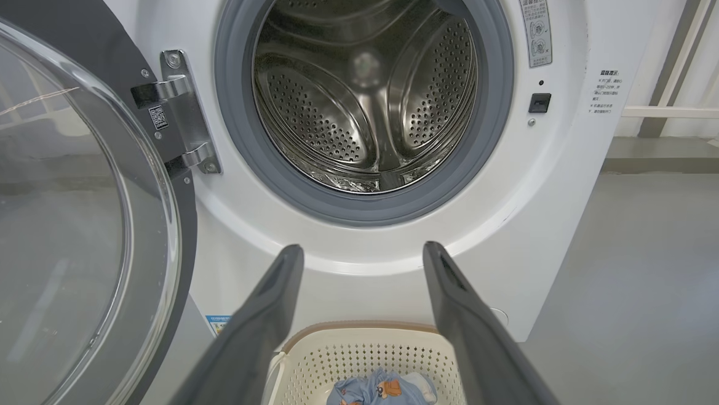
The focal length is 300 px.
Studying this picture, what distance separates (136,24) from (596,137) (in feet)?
1.605

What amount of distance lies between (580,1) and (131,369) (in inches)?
18.57

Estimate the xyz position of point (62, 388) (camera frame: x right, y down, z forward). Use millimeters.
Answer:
(-208, 130, 208)

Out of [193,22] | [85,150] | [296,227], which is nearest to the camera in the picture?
[85,150]

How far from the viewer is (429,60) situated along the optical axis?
1.961 ft

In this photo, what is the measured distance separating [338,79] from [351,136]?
0.124 meters

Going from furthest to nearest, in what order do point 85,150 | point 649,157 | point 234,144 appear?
point 649,157
point 234,144
point 85,150

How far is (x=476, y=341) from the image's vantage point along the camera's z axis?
0.071 metres

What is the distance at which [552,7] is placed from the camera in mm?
280

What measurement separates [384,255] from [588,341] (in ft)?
1.541

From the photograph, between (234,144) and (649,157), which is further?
(649,157)

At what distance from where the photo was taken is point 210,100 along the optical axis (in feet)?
1.078

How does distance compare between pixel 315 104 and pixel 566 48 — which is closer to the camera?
pixel 566 48

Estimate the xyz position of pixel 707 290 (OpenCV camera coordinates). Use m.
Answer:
(0.818, 0.208, 0.644)

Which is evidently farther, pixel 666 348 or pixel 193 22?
pixel 666 348

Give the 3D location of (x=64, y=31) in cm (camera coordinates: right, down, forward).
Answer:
(-19.6, -11.3, 19.6)

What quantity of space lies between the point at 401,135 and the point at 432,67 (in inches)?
6.13

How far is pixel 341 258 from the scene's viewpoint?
45.6cm

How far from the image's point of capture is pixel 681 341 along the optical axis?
549mm

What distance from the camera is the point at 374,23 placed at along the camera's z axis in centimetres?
53.5

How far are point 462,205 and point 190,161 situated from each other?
334mm

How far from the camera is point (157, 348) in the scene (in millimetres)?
211

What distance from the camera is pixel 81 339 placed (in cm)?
23.0
